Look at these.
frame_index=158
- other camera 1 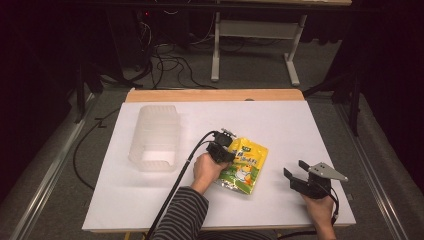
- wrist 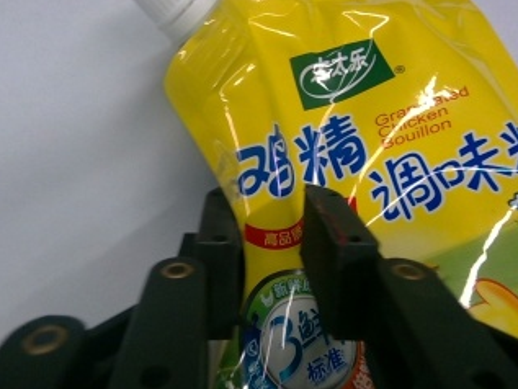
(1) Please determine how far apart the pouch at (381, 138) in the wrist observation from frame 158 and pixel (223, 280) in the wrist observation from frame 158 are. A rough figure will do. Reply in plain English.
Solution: The pouch at (381, 138) in the wrist observation from frame 158 and pixel (223, 280) in the wrist observation from frame 158 sit about 55 millimeters from each other.
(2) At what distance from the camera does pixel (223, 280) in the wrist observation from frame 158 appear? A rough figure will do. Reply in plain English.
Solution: Judging by eye, pixel (223, 280) in the wrist observation from frame 158 is 75 millimeters from the camera.
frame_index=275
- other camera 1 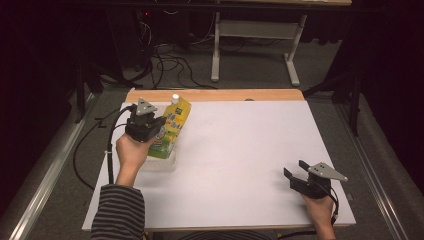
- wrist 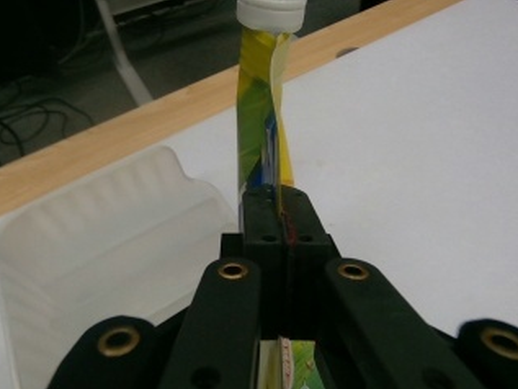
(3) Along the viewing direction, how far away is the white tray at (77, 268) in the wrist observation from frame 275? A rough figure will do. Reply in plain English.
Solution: Relative to the camera, the white tray at (77, 268) in the wrist observation from frame 275 sits at a depth of 256 millimeters.
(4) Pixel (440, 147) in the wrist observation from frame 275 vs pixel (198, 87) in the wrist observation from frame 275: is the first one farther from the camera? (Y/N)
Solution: N
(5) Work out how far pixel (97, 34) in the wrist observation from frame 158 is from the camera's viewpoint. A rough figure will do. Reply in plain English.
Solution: Pixel (97, 34) in the wrist observation from frame 158 lies at roughly 122 millimeters from the camera.
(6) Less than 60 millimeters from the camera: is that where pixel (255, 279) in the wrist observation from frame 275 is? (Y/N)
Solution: N
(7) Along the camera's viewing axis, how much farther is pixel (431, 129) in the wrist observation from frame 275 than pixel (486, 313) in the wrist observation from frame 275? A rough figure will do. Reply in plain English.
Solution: Seen from the camera, pixel (431, 129) in the wrist observation from frame 275 lies further off than pixel (486, 313) in the wrist observation from frame 275 by about 110 millimeters.
